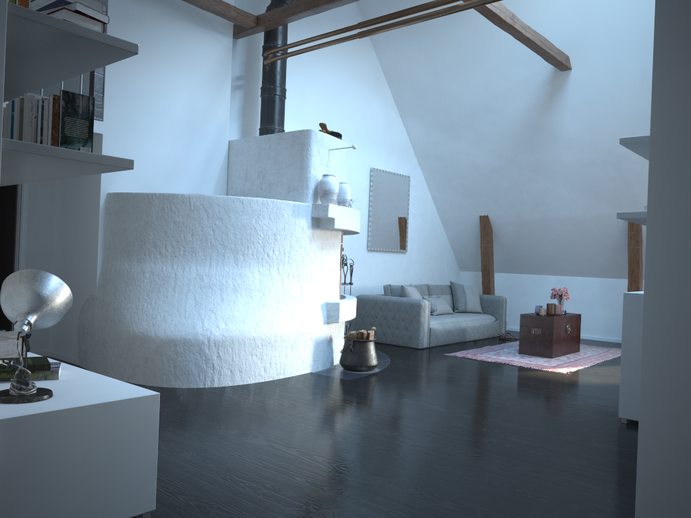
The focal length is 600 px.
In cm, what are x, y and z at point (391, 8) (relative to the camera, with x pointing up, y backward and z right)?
(336, -803, 62)

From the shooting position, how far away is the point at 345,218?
19.3ft

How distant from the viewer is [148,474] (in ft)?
7.81

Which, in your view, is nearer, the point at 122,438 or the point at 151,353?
the point at 122,438

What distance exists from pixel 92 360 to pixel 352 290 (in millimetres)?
3922

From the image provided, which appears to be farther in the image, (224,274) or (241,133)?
(241,133)

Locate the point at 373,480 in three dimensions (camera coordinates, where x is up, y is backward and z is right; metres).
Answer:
(-1.08, -2.92, 0.14)

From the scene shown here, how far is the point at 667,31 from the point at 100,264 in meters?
4.73

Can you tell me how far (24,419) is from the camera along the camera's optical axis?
2019mm

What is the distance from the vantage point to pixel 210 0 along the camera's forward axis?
5.87 m

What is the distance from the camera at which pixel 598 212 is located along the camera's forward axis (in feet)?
27.5

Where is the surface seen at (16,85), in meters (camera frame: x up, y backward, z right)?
(0.81, -2.81, -1.54)

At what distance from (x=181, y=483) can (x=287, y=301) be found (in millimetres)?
2728

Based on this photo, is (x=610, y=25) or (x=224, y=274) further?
(x=610, y=25)

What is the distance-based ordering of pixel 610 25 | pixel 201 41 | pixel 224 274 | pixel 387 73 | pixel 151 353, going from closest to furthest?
pixel 151 353 < pixel 224 274 < pixel 201 41 < pixel 610 25 < pixel 387 73

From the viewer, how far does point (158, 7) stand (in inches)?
226

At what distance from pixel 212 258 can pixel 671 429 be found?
3.90 metres

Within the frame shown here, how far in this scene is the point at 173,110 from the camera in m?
5.91

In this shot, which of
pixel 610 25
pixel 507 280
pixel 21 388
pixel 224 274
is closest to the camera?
pixel 21 388

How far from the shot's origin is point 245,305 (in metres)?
5.12

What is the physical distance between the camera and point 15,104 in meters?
2.33

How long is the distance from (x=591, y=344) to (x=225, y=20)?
6.49 meters

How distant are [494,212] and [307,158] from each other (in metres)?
4.54
